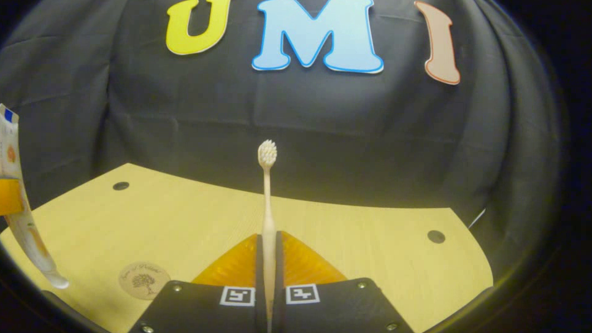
Q: How far away from the viewer does the round coaster near (144, 280) sit? I need it in centimeters. Format: JSON
A: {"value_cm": 17.3}
Q: Between the spot at pixel (242, 207) and the spot at pixel (135, 107), how much farther out is the latter? I need it in centimeters. Format: JSON
A: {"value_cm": 14.3}
Q: What's the range from the camera to the spot at pixel (149, 51)? I need it in centimeters. Format: JSON
A: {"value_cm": 48.6}
